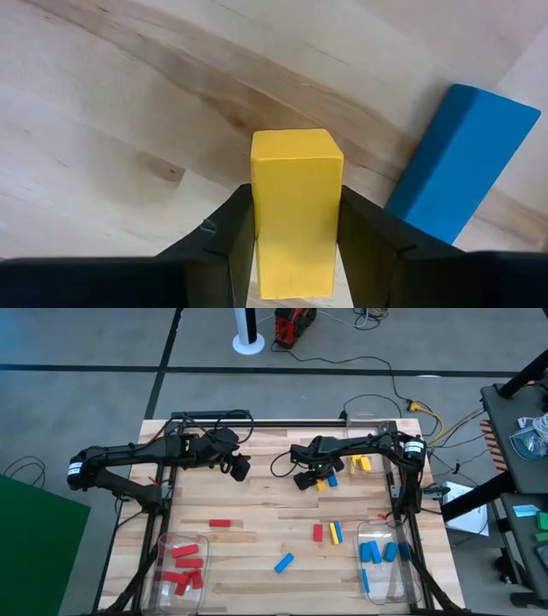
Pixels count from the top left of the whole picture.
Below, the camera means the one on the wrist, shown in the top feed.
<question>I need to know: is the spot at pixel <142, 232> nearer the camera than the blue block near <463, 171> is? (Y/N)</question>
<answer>N</answer>
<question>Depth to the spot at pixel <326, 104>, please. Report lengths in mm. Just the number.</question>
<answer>111</answer>
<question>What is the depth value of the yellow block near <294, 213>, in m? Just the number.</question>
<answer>0.095</answer>
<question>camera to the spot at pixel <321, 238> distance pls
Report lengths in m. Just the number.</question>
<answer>0.100</answer>
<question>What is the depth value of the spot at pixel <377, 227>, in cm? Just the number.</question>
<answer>7.2</answer>
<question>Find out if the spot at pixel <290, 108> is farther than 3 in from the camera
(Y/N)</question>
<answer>Y</answer>
